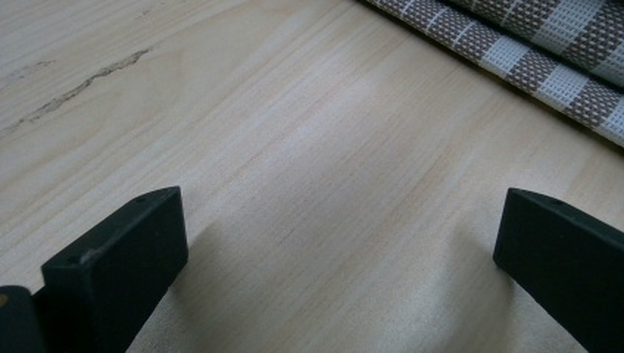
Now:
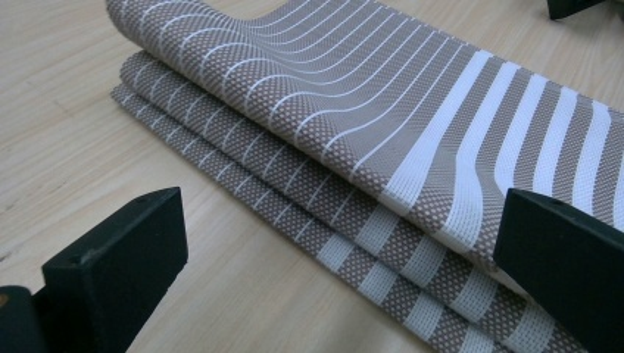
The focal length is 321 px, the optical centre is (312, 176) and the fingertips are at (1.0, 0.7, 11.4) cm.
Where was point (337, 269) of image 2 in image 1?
[510, 71]
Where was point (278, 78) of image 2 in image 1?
out of view
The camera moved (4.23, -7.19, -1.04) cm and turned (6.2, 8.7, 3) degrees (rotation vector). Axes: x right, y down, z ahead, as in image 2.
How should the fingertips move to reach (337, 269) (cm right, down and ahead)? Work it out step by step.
Same point in image 1: (510, 71)
Lens distortion: small
Corrected for the turn = (510, 71) rotated by (-6.2, -8.7, -3) degrees = (439, 107)
Shift in y = 107 − 269 = -162 px
Pixels from centre = 107 − 176 = -69 px
Depth = (focal length × move down − pixels from centre × move ahead) / shift = (321 × (-7.19) − (-69) × (-1.04)) / (-162) = (-2307.99 − 71.76) / (-162) = -2379.75 / (-162) = 14.7 cm
Right of the camera = (x − centre x) × depth / focal length = (337 − 312) × 14.7 / 321 = 1.1 cm
Down from the camera = (y − centre y) × depth / focal length = (269 − 176) × 14.7 / 321 = 4.3 cm
From the fingertips = (right, down, depth) − fingertips = (1.1, 4.3, 14.7) − (1.0, 0.7, 11.4) = (0.1, 3.6, 3.3) cm
Between the fingers? no
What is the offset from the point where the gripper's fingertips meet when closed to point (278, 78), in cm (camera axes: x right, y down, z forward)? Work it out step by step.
Same point in image 1: out of view, so can't triangulate
Depth by eye ≈ 13.8 cm
Right of the camera = (x − centre x) × depth / focal length = (278 − 312) × 13.8 / 321 = -1.5 cm
Down from the camera = (y − centre y) × depth / focal length = (78 − 176) × 13.8 / 321 = -4.2 cm
From the fingertips = (right, down, depth) − fingertips = (-1.5, -4.2, 13.8) − (1.0, 0.7, 11.4) = (-2.5, -4.9, 2.4) cm
Between the fingers? no
